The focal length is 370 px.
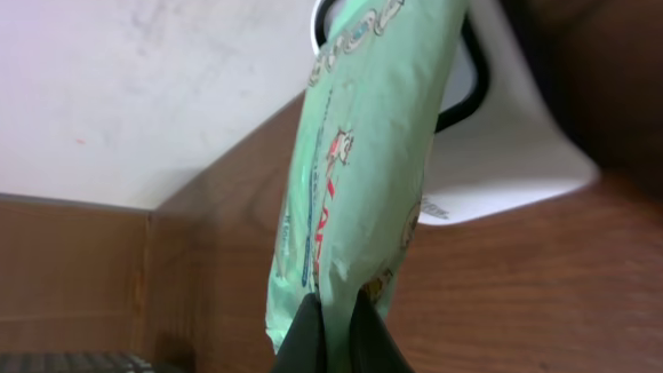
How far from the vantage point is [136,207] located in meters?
0.791

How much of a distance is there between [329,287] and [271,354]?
28.7 cm

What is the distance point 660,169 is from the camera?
13.9 cm

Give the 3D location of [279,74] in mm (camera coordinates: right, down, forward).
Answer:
(-48, -102, 341)

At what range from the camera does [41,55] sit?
30.2cm

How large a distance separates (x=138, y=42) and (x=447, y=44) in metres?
0.293

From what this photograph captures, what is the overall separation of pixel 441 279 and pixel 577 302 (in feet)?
0.217

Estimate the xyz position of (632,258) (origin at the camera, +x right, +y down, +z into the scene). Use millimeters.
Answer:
(115, 27, 141)

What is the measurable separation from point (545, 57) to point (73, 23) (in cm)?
31.2

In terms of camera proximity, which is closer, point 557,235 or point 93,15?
point 557,235

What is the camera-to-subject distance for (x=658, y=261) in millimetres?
135

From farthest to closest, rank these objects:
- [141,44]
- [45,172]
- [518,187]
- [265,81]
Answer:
1. [45,172]
2. [265,81]
3. [141,44]
4. [518,187]

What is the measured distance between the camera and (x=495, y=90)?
5.01 inches

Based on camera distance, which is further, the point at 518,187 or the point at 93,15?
the point at 93,15

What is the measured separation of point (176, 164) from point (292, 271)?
0.498 metres

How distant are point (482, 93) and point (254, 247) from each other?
30.9cm

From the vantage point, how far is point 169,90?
362 mm

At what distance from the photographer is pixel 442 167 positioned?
150mm

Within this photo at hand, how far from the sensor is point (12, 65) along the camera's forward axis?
0.315m

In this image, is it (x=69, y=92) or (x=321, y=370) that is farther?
(x=69, y=92)

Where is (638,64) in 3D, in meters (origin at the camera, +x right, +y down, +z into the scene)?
(0.124, -0.049, 0.150)

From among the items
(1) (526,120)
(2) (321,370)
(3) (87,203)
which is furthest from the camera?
(3) (87,203)

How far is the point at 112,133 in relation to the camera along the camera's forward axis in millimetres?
449
